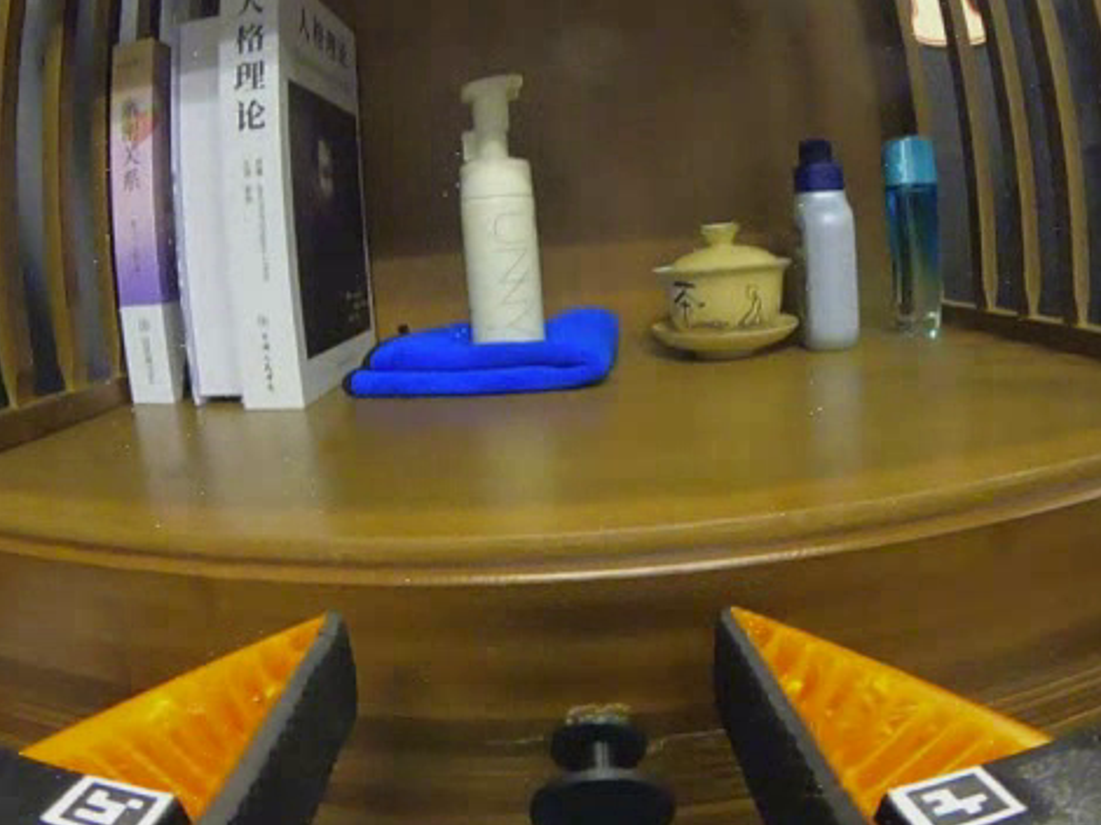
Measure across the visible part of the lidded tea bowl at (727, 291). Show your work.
Actual span ≈ 7.1 cm
Edge pixels: (664, 291), (783, 291)
Span in pixels = 783 − 664 = 119 px
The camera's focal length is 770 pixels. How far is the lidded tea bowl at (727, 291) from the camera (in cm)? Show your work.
Depth = focal length × actual span / span in pixels = 770 × 7.1 / 119 = 45.9 cm
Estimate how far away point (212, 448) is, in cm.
30.4
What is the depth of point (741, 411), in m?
0.32
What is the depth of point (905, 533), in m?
0.19
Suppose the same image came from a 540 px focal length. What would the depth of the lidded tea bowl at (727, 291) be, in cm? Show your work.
Depth = focal length × actual span / span in pixels = 540 × 7.1 / 119 = 32.2 cm
